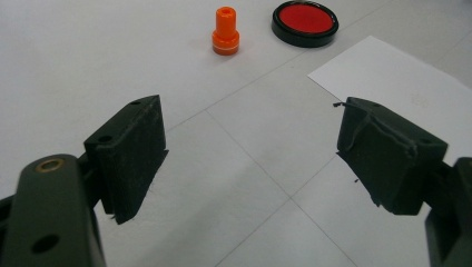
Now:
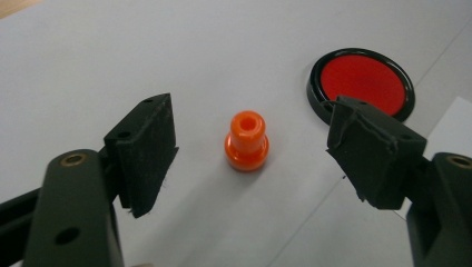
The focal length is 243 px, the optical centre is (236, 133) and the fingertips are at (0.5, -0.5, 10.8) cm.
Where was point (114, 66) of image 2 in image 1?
out of view
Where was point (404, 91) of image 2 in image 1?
[332, 23]
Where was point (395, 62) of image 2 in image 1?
[329, 9]
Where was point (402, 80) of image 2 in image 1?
[331, 17]
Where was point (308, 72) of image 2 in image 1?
[271, 12]
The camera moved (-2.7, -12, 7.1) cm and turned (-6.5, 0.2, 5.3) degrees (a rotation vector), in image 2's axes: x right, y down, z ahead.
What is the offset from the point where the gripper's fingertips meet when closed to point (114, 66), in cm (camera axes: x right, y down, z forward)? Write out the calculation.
Match in image 1: out of view, so can't triangulate
Estimated depth ≈ 18.7 cm
Right of the camera ≈ -9.5 cm
Down from the camera ≈ -5.3 cm
From the fingertips = (right, down, depth) - fingertips = (-9.5, -5.3, 18.7) - (0.5, -0.5, 10.8) = (-10.0, -4.8, 7.9) cm
Between the fingers? no
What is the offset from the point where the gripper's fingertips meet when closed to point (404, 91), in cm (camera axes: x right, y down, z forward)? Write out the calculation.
Match in image 1: (332, 23)
Lens distortion: small
Without the rotation = (332, 23) rotated by (6.5, -0.2, -5.3) degrees = (325, -21)
Shift in y = -21 - 91 = -112 px
Pixels from centre = -21 - 133 = -154 px
Depth = (focal length · move down - pixels from centre · move ahead) / shift = (243 · (-12) - (-154) · 7.1) / (-112) = (-2916 - (-1093.4)) / (-112) = -1822.6 / (-112) = 16.3 cm
Right of the camera ≈ 11.5 cm
Down from the camera ≈ -2.9 cm
From the fingertips = (right, down, depth) - fingertips = (11.5, -2.9, 16.3) - (0.5, -0.5, 10.8) = (11.0, -2.4, 5.5) cm
Between the fingers? no
